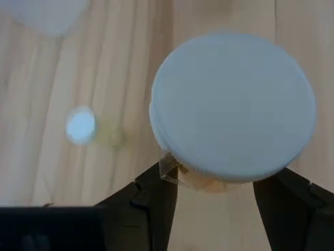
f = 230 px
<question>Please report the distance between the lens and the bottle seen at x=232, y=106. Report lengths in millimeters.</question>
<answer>63 millimeters</answer>
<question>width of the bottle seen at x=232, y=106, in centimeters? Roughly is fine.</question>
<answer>5 centimeters</answer>
